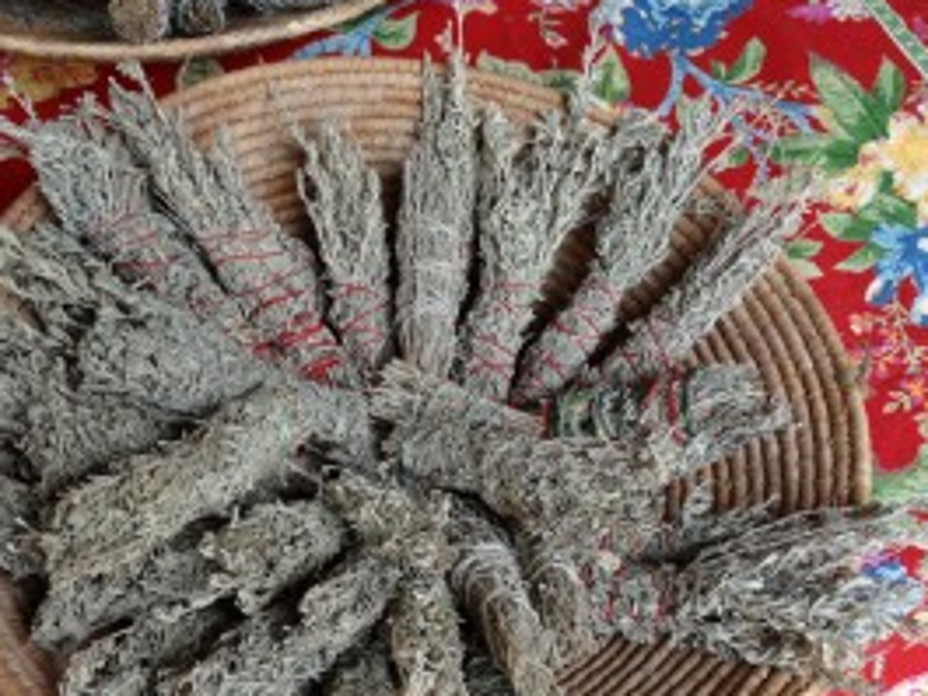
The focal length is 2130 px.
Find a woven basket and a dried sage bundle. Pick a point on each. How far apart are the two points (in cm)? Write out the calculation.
Woven basket: at (618, 690), depth ≈ 89.2 cm
Dried sage bundle: at (435, 225), depth ≈ 95.2 cm
Offset across the image ≈ 21.3 cm
Depth offset = 95.2 - 89.2 = 6.0 cm
Straight-line distance = sqrt(offset across the image^2 + depth offset^2) = sqrt(21.3^2 + 6.0^2) = 22.1 cm
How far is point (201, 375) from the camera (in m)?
0.89
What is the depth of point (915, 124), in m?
1.08
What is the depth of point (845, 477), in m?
0.91
